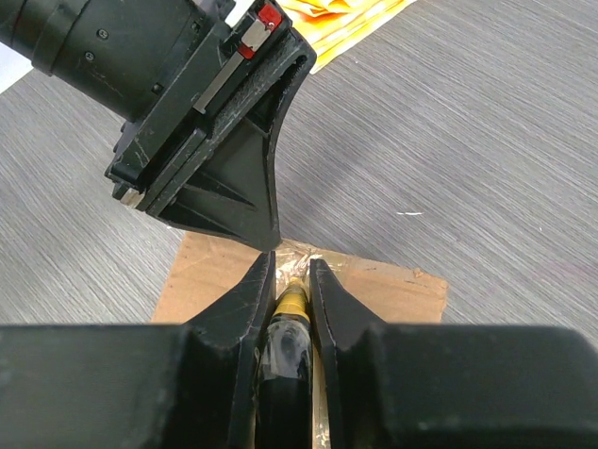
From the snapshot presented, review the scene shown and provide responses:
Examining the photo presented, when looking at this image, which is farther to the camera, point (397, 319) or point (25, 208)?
point (25, 208)

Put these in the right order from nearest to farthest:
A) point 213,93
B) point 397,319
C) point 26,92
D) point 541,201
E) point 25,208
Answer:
1. point 213,93
2. point 397,319
3. point 541,201
4. point 25,208
5. point 26,92

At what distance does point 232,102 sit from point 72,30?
5.7 cm

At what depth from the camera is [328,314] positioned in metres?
0.09

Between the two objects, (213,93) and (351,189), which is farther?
(351,189)

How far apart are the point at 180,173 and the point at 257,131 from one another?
0.04 meters

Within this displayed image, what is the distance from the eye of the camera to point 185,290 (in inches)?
8.78

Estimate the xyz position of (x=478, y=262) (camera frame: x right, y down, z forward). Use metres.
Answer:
(0.153, 0.033, 0.313)

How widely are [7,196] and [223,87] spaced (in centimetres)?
35.0

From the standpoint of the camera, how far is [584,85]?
1.184 feet

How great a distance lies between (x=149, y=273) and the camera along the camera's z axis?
33.2 cm

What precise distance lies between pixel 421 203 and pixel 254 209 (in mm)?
194

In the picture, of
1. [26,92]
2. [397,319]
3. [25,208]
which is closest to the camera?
[397,319]

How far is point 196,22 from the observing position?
13.7 centimetres

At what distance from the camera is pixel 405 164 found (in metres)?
0.35

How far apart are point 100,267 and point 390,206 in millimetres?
271

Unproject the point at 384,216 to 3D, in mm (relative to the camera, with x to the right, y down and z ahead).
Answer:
(77, -7, 332)

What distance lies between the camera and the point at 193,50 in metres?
0.13

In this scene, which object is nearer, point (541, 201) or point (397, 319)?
point (397, 319)

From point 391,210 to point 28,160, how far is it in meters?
0.37

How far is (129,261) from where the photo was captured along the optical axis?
1.104 feet

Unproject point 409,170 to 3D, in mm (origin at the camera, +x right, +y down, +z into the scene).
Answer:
(104, -51, 345)

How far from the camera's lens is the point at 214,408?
0.05 m
